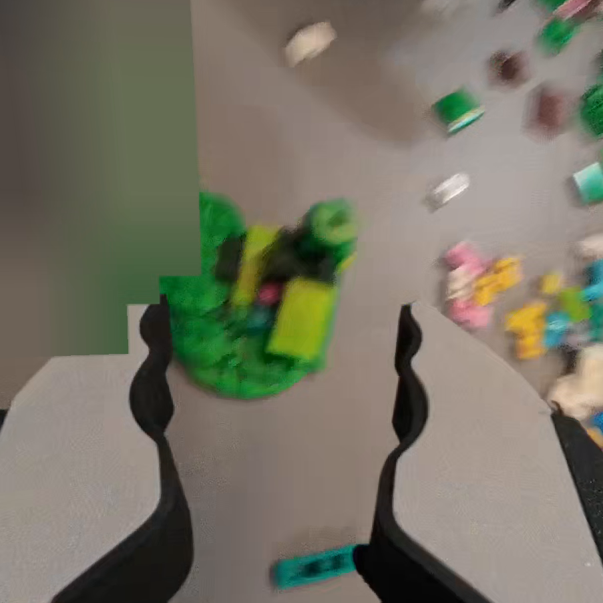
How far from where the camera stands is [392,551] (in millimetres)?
70

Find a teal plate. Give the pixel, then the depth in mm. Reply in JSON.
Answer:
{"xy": [314, 567], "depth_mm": 184}

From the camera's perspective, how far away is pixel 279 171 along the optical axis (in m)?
0.231

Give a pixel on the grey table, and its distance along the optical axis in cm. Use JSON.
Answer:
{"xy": [301, 131], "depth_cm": 24.0}

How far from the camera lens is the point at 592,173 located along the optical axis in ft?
0.901

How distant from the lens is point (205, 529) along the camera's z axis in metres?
0.180

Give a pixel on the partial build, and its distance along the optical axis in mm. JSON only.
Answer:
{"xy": [260, 305], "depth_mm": 195}

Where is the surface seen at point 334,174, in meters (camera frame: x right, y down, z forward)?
(0.014, -0.054, 0.239)

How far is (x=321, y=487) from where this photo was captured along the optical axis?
196 mm

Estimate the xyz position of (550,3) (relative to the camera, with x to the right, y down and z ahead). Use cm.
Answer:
(13.1, -15.6, 30.3)

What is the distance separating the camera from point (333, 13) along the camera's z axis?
26.4cm

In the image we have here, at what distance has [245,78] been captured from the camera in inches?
9.42

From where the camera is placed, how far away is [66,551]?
0.210 feet
